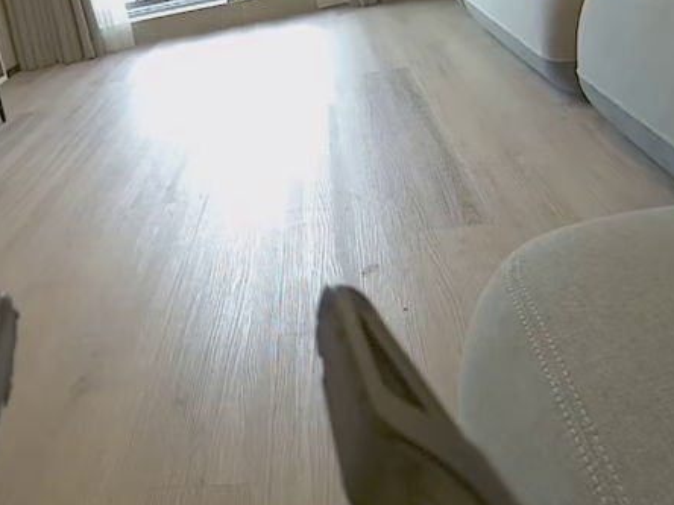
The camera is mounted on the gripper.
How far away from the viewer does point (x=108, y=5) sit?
Around 3326 mm
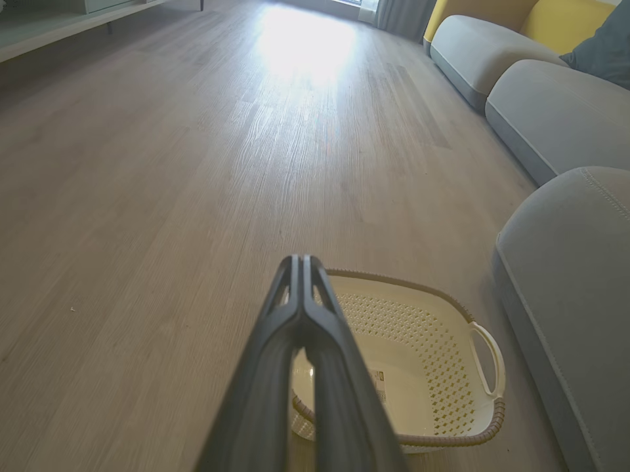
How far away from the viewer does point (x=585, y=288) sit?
Around 483 mm
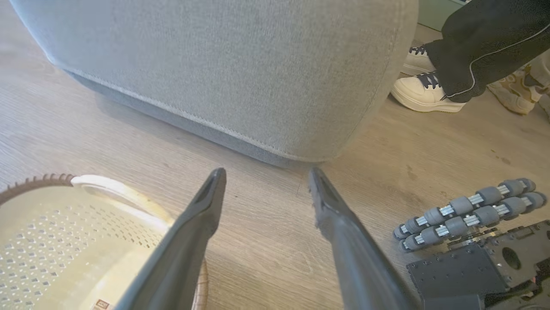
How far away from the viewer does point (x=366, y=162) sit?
Around 485 mm
